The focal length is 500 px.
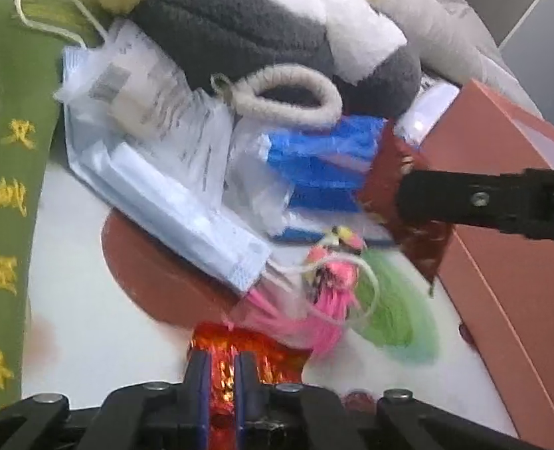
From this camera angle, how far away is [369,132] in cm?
32.1

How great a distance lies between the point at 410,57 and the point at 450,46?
0.408m

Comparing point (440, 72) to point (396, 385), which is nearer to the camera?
point (396, 385)

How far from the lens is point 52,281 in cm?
19.9

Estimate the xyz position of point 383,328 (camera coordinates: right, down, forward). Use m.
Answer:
(0.064, 0.061, 0.289)

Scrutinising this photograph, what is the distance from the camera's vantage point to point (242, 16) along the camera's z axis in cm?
28.8

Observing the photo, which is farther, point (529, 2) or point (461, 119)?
point (529, 2)

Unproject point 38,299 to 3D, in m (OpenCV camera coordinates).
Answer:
(-0.099, 0.031, 0.189)

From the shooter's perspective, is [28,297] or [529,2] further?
[529,2]

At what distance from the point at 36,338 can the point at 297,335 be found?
12.6 cm

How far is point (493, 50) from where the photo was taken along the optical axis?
3.909ft

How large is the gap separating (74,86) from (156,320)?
0.408 ft

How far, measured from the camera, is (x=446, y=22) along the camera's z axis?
28.98 inches

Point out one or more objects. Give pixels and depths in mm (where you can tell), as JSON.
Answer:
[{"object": "shiny red foil packet", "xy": [224, 362]}, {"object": "orange box", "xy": [530, 256], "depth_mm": 303}]

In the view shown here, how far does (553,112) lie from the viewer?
88.05 inches

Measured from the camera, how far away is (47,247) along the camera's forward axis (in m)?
0.210

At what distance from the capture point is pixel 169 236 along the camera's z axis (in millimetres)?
241
